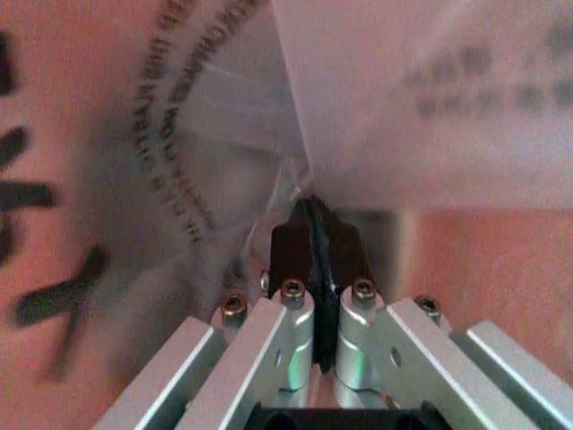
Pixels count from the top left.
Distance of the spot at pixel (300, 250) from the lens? 111 millimetres
